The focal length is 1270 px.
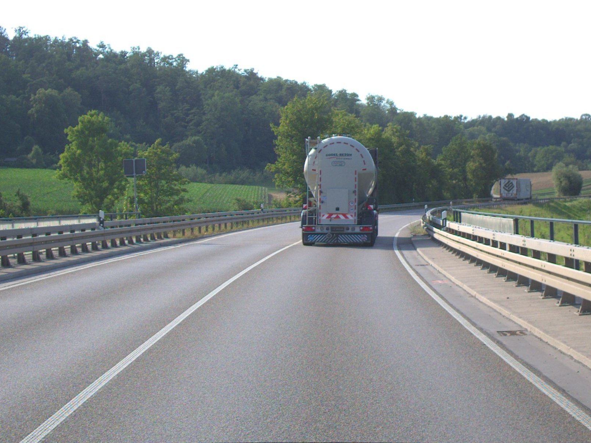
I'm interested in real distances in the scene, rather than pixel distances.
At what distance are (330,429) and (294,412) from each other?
0.64 m

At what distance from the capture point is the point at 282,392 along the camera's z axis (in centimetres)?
1029

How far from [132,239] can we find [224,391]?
100 ft

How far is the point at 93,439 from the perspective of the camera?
823cm

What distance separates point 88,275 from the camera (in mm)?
25228

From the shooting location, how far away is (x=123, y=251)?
3520 cm

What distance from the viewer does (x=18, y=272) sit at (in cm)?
2516

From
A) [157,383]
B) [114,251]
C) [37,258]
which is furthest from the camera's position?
[114,251]

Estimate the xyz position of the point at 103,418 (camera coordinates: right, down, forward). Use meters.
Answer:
(-1.37, 1.40, 9.06)

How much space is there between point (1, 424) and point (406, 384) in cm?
371

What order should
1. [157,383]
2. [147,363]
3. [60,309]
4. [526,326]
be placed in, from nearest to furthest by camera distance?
1. [157,383]
2. [147,363]
3. [526,326]
4. [60,309]

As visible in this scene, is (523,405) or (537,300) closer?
(523,405)

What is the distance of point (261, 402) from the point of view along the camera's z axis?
9.81 m

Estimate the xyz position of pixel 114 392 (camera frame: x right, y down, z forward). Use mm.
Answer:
(-1464, 1373, 10251)

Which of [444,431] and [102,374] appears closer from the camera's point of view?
[444,431]

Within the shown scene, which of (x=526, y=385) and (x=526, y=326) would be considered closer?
(x=526, y=385)

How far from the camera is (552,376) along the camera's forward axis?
11.4 m

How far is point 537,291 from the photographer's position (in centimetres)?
1982

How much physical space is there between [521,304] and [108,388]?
353 inches

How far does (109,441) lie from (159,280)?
54.4ft

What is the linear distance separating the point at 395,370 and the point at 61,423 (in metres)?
3.91

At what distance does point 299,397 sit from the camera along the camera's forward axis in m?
10.0

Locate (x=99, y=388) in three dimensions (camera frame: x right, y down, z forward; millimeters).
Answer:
(-1617, 1365, 10446)
